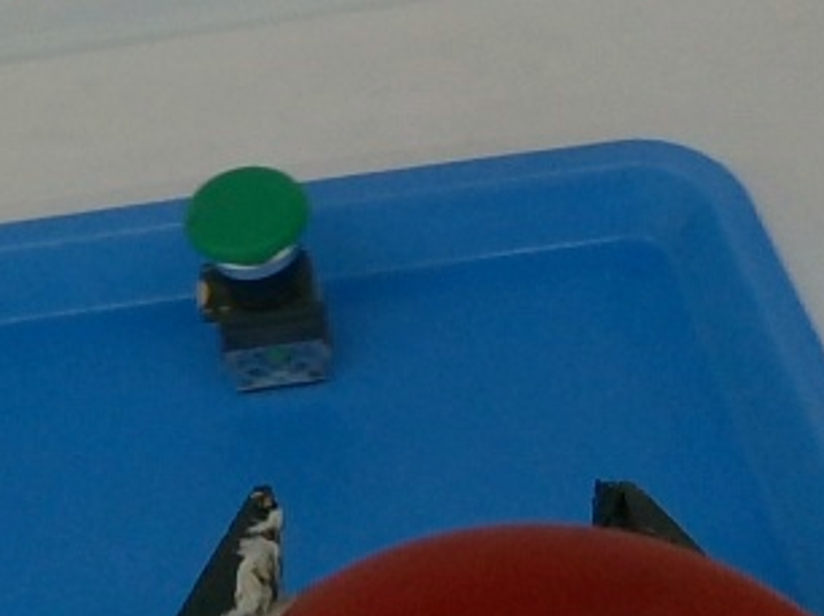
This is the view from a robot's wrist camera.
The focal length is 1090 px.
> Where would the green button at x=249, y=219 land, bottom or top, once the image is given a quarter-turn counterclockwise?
Bottom
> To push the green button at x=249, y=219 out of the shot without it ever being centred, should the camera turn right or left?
Right
